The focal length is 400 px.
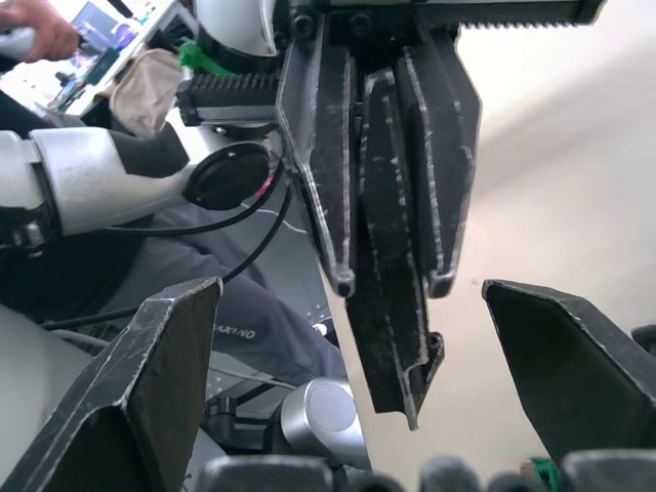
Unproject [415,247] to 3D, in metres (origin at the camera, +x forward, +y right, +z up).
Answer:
(0.077, 0.016, -0.001)

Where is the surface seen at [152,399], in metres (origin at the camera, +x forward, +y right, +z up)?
(0.063, -0.028, -0.025)

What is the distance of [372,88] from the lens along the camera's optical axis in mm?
89

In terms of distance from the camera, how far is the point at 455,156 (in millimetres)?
73

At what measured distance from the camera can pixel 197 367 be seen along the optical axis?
0.274 feet

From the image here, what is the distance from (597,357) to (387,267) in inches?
1.48

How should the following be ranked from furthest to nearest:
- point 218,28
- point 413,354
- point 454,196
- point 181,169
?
point 181,169
point 218,28
point 413,354
point 454,196

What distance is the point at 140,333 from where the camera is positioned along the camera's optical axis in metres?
0.068

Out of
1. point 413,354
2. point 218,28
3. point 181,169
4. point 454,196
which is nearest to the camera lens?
point 454,196

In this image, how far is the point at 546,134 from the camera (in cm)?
30.4

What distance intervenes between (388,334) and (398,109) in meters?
0.049

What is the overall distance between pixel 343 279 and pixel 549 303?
0.042 meters

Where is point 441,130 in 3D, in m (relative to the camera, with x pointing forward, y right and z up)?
(0.075, 0.021, 0.021)

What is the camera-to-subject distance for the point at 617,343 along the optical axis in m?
0.065

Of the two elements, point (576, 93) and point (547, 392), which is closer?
point (547, 392)

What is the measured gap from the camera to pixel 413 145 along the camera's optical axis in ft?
0.263

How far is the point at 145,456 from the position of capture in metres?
0.060

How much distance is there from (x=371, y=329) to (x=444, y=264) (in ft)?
0.098

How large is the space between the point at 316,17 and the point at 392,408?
3.74 inches

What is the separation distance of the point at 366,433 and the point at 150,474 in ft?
0.754

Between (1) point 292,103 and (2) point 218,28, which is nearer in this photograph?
(1) point 292,103

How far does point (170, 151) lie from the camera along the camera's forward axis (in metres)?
0.264

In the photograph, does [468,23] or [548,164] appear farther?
[548,164]
